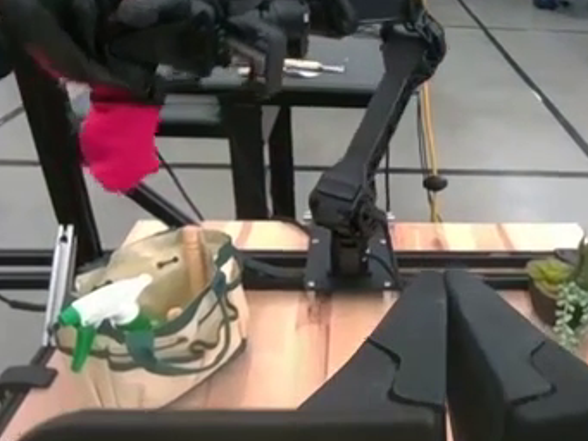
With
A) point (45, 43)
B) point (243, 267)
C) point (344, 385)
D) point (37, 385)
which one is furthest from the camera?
point (243, 267)

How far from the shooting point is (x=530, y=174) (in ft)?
9.520

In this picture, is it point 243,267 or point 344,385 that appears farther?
point 243,267

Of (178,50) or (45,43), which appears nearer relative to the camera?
(45,43)

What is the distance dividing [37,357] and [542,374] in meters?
0.765

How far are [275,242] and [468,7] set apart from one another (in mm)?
6346

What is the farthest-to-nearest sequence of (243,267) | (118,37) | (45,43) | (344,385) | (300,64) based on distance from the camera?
1. (300,64)
2. (243,267)
3. (118,37)
4. (45,43)
5. (344,385)

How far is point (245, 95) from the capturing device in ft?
3.881

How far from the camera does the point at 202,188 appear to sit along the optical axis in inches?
114.88

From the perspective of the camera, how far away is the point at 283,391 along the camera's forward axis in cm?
66.2

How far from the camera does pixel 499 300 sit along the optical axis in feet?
0.282

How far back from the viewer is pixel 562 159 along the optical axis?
3.040 metres

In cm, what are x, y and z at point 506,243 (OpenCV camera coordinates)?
(34.7, 3.9, 87.3)

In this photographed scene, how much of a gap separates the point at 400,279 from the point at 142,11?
52.4cm

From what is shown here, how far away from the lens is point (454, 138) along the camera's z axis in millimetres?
3350

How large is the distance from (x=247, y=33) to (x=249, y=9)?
0.053m

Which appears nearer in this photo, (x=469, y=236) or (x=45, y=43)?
(x=45, y=43)

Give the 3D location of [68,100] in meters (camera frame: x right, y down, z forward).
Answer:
(-0.262, -0.143, 0.707)

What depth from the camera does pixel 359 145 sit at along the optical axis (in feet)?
2.508

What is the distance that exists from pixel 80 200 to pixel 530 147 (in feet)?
9.809

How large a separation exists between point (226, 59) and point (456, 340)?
42.6 cm

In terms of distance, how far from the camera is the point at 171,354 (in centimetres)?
58.1

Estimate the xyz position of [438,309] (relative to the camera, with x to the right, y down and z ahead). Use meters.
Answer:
(0.022, 0.013, 0.083)
